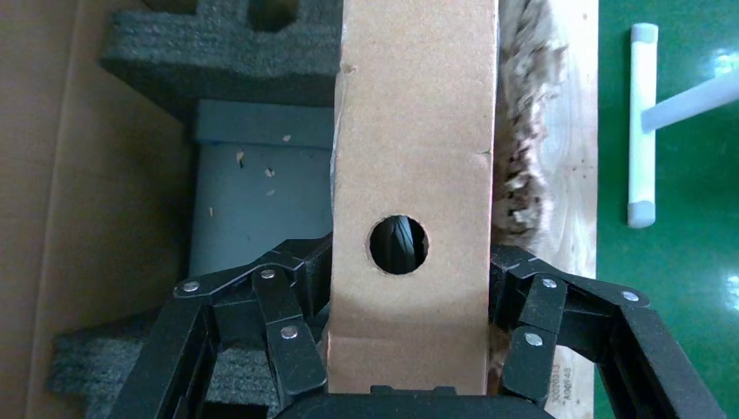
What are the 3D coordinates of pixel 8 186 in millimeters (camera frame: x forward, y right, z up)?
(241, -232, 17)

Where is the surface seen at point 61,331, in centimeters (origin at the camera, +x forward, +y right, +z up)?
(28.2, -23.3, -8.8)

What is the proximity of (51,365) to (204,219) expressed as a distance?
16.5 centimetres

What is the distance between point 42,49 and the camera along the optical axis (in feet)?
0.84

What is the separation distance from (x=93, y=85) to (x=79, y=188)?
8.2 centimetres

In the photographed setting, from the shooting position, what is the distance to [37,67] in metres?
0.25

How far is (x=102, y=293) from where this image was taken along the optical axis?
31.5cm

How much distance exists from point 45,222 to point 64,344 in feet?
0.30

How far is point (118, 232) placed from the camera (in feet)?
1.08

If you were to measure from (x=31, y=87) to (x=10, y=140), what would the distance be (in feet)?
0.13

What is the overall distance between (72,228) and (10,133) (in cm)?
7.8

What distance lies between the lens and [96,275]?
30.9 cm

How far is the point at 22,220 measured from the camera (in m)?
0.25

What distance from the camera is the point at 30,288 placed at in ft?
0.85

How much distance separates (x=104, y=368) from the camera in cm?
28.2

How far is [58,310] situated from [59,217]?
6.9 centimetres

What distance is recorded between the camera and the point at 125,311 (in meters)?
0.34

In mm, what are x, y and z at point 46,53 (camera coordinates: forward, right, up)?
(259, -224, 110)
